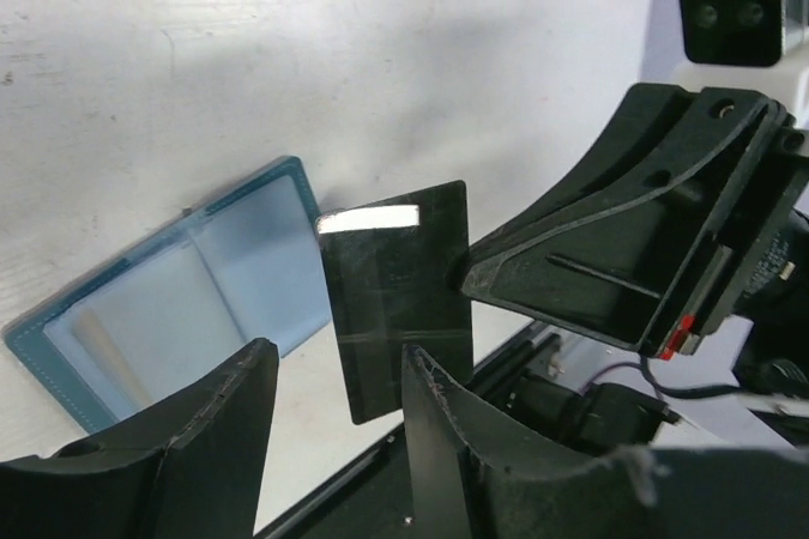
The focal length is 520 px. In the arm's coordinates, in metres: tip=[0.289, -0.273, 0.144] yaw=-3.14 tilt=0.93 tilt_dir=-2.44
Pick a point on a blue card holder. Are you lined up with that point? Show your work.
Blue card holder: pixel (213, 286)
Spot straight below the gripper: (137, 262)
Offset right in the picture ≈ 0.035 m
Offset up in the picture ≈ -0.019 m
Picture right, in the arm's axes = (cos(yaw), sin(yaw)) = (cos(-3.14), sin(-3.14)) = (-1.000, -0.002)
Picture up, in the arm's axes = (-sin(yaw), cos(yaw)) = (0.002, -1.000)
Move = offset right × picture right + offset up × picture up = 0.035 × (-1.000, -0.002) + (-0.019) × (0.002, -1.000) = (-0.035, 0.019) m
Target = tip + move = (0.289, -0.273) + (-0.035, 0.019) = (0.254, -0.254) m
Distance to move = √((-0.035)² + 0.019²) = 0.040 m
Lined up (within 0.02 m)? 0.040 ≥ 0.02, so no
